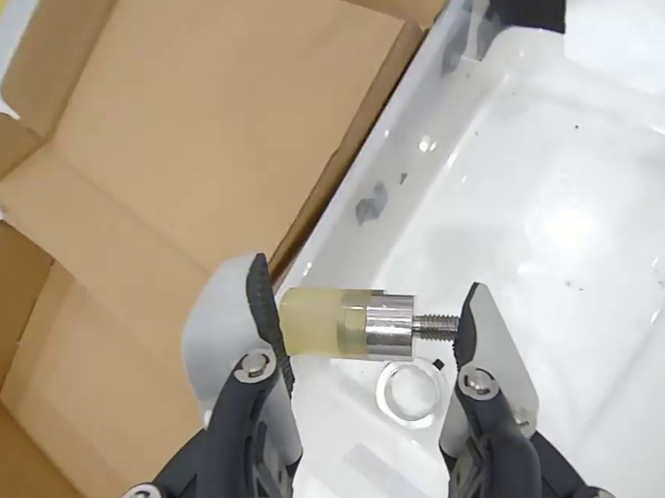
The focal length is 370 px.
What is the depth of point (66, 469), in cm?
34.6
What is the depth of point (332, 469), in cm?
27.4
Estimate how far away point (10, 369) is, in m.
0.384
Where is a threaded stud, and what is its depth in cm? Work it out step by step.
Location: (319, 329)
Opposite edges: (367, 360), (369, 289)
Apparent size = √((369 - 367)² + (360 - 289)²) = 71 px
True size ≈ 2.5 cm
Depth = focal length × true size / apparent size = 370 × 2.5 / 71 = 13.0 cm
